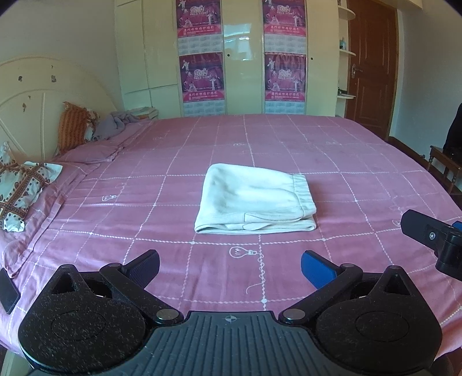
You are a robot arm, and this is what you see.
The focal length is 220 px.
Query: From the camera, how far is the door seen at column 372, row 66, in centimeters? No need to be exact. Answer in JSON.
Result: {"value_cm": 187}
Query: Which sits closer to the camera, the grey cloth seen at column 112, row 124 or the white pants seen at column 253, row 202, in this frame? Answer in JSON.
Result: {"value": "white pants"}
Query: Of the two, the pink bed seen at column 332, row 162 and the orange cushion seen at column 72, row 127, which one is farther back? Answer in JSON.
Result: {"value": "orange cushion"}
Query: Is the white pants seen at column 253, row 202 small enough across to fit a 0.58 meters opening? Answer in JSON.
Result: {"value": true}
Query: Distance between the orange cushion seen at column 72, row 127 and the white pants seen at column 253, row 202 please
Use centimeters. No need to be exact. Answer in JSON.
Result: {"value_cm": 112}
